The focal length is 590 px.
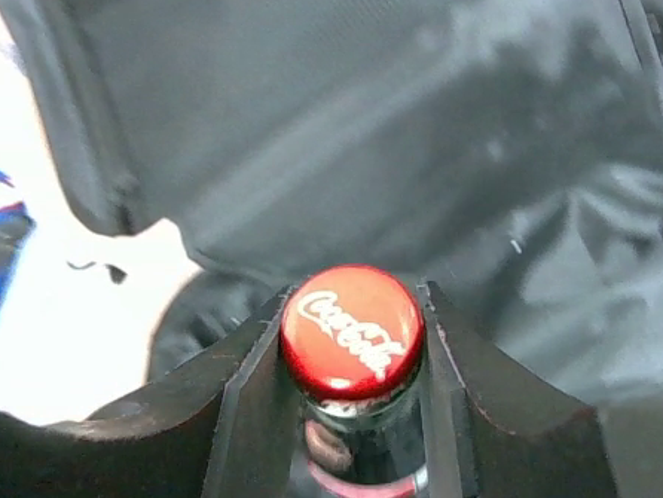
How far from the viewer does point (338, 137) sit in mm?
279

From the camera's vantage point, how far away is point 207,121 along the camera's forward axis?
34.3cm

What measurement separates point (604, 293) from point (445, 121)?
12.3 cm

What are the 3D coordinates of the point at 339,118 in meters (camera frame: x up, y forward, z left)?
(0.062, 0.278, -0.004)

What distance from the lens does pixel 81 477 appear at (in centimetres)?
3.9

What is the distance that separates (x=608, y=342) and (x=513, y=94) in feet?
0.458

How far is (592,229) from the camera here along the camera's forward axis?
321mm

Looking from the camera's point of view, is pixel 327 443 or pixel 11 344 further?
pixel 11 344

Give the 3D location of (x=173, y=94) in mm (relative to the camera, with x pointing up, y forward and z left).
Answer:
(95, 364, 96)

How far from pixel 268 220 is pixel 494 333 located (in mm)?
139

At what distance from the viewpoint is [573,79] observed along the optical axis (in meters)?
0.269

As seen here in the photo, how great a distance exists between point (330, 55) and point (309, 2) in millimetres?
43

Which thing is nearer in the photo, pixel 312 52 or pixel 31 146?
pixel 312 52

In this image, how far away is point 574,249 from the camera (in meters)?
0.320

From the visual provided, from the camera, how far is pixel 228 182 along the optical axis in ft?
1.000

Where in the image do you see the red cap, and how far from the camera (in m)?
(351, 330), 0.110 m

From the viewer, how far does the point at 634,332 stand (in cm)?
29.4
